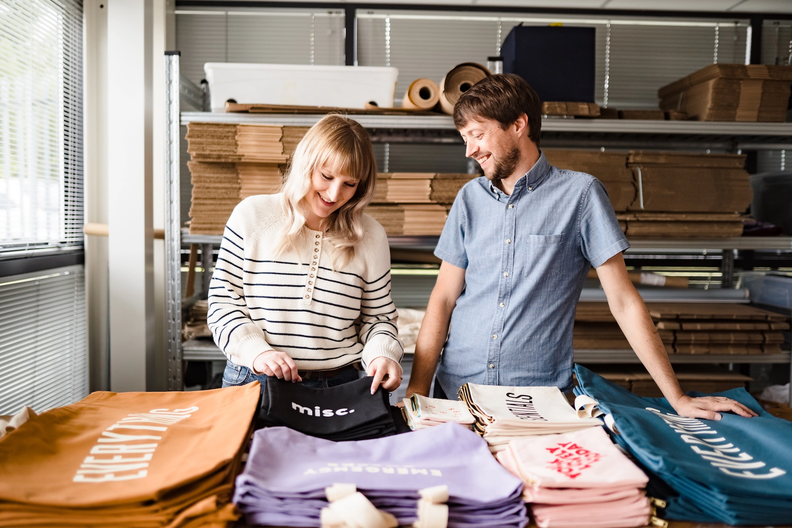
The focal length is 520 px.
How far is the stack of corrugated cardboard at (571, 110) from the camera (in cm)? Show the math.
Edges: (541, 108), (600, 110)
Physical size ~ 26.9 cm
Size in pixels = sqrt((600 - 541)**2 + (110 - 108)**2) = 59 px
Depth = focal length * physical size / size in pixels = 520 * 26.9 / 59 = 237.1 cm
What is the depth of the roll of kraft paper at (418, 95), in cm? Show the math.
Edges: (403, 97), (439, 97)
Physical size ~ 16.5 cm
Size in pixels = 439 - 403 = 36 px
Depth = focal length * physical size / size in pixels = 520 * 16.5 / 36 = 238.3 cm
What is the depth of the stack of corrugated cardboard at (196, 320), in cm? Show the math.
Edges: (197, 300), (197, 338)
Physical size ~ 18.2 cm
Size in pixels = 338 - 300 = 38 px
Depth = focal length * physical size / size in pixels = 520 * 18.2 / 38 = 249.1 cm
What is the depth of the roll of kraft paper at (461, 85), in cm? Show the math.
Edges: (484, 66), (442, 110)
Physical size ~ 27.9 cm
Size in pixels = sqrt((484 - 442)**2 + (110 - 66)**2) = 61 px
Depth = focal length * physical size / size in pixels = 520 * 27.9 / 61 = 237.8 cm
